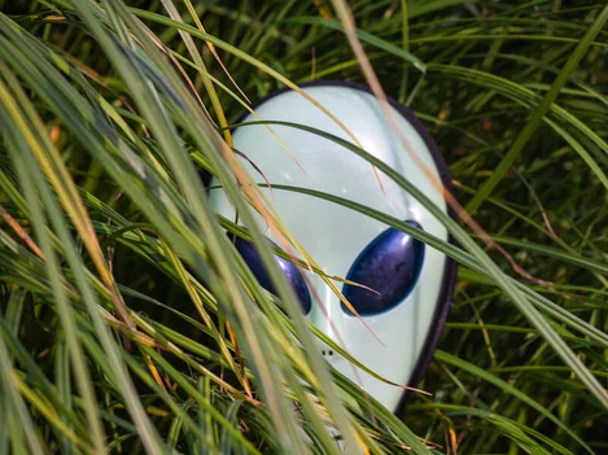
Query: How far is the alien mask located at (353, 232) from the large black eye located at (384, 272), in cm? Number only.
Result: 3.4
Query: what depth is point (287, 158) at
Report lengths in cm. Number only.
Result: 85.9
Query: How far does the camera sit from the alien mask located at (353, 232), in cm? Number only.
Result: 85.4
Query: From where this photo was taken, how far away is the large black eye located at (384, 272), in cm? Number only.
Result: 85.1
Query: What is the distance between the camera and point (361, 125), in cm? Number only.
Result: 86.6
